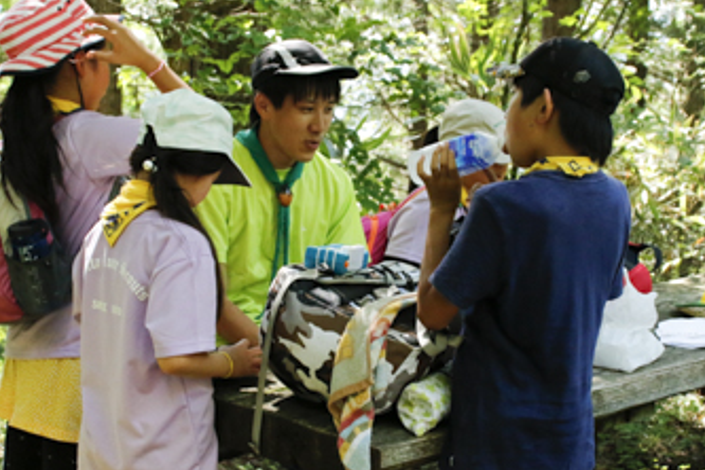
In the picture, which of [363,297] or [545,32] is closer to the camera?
[363,297]

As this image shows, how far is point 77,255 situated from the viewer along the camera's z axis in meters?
2.51

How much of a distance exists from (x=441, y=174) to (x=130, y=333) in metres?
0.83

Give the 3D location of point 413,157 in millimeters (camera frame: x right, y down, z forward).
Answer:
(175, -219, 2579)

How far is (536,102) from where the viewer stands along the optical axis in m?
2.21

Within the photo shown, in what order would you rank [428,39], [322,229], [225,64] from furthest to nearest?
[428,39] > [225,64] > [322,229]

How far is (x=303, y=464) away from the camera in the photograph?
223 centimetres

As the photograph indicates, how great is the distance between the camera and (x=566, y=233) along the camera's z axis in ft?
6.79

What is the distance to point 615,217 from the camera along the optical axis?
2.16m

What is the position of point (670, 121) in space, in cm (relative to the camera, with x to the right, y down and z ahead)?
(243, -86, 689)

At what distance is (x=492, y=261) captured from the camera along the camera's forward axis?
80.7 inches

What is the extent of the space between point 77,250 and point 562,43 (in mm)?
1428

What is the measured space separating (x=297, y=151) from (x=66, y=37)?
742 millimetres

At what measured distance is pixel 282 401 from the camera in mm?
2401

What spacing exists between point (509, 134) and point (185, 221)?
828 millimetres

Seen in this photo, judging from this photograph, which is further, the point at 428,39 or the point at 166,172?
the point at 428,39

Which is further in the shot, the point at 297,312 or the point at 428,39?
the point at 428,39

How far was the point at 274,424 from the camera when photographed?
2.28 metres

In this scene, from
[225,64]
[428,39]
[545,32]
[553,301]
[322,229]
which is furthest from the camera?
[545,32]

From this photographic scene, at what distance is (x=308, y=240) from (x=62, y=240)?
2.56 feet

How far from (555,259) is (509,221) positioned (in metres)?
0.14

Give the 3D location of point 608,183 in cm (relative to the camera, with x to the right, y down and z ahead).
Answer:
(63, -13, 222)

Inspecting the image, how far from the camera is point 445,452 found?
2221 millimetres
